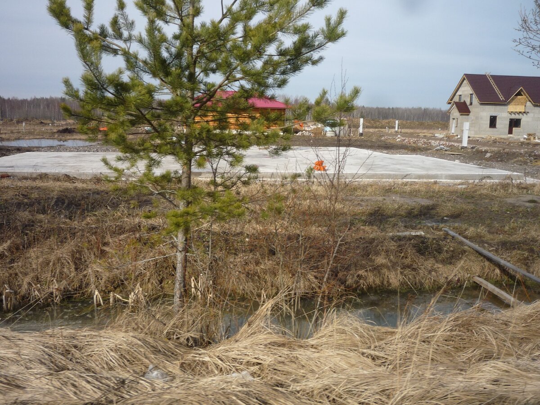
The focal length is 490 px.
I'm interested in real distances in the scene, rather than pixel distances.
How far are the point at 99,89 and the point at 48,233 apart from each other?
13.5ft

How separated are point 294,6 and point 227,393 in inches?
134

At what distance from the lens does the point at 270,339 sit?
3986 millimetres

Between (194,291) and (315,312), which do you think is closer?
(315,312)

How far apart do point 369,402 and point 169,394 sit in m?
1.25

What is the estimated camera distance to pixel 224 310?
607cm

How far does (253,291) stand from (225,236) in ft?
3.35

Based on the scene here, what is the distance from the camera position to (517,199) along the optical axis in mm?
11609

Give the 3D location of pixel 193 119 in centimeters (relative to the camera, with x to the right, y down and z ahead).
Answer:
(-74, -81, 476)

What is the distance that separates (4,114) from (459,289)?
211 feet

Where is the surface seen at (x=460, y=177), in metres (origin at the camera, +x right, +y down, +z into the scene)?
(5.34, -0.69, 13.78)

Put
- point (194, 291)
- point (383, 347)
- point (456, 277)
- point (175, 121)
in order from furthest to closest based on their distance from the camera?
1. point (456, 277)
2. point (194, 291)
3. point (175, 121)
4. point (383, 347)

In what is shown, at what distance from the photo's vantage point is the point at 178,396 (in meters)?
3.03

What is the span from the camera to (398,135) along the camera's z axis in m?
41.3

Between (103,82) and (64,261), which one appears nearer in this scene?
(103,82)

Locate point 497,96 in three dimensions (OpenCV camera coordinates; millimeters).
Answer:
(18393, -8515, 39594)

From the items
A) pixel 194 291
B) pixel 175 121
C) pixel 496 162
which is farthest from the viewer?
pixel 496 162

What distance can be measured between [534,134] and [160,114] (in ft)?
130

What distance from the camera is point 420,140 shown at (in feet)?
114

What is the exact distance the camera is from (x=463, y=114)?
41.2 metres

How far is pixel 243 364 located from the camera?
3.73 m

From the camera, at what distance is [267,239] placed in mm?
7230

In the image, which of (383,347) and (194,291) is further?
(194,291)
